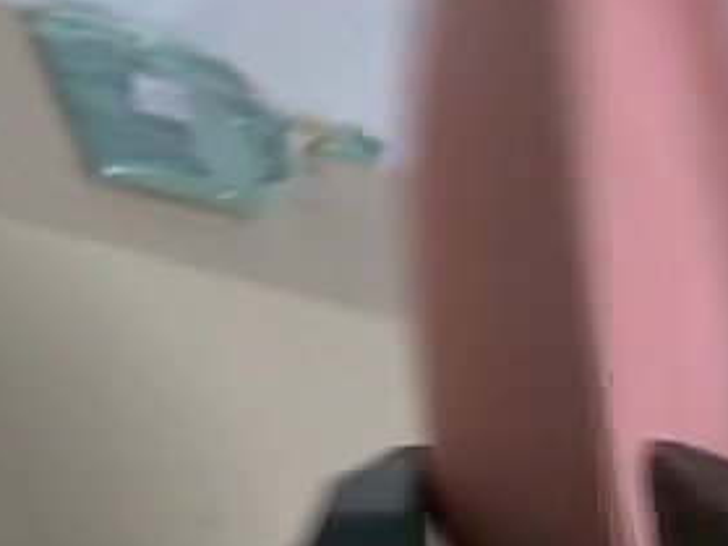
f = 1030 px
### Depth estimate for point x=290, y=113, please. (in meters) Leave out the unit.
0.741

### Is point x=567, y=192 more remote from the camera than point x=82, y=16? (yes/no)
No

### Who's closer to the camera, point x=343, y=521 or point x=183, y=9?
point x=343, y=521

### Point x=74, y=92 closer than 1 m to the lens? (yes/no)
Yes

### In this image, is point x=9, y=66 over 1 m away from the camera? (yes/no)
No

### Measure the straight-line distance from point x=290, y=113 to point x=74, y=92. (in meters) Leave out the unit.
0.201

